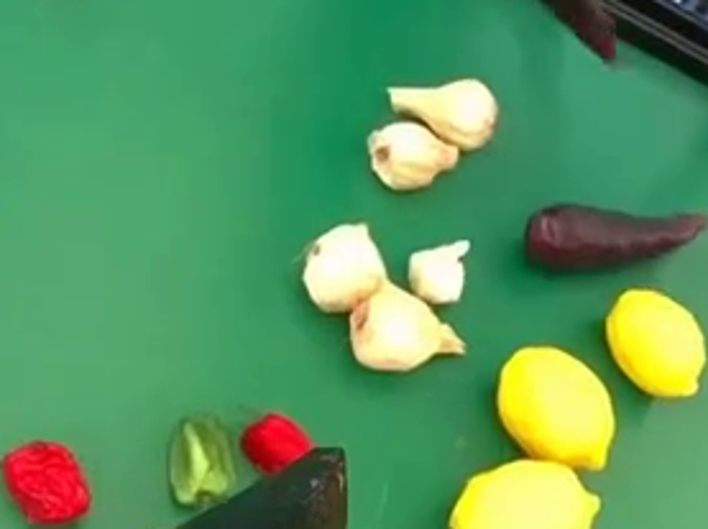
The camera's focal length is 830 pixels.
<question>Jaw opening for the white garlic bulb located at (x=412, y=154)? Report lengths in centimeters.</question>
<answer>4.1 centimeters.</answer>
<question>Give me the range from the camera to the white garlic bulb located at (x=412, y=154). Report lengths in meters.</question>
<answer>0.477 meters.</answer>
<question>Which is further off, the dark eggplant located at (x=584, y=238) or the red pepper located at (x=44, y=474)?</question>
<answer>The dark eggplant.</answer>
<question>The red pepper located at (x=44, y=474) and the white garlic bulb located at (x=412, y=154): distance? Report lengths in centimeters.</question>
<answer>26.3 centimeters.</answer>
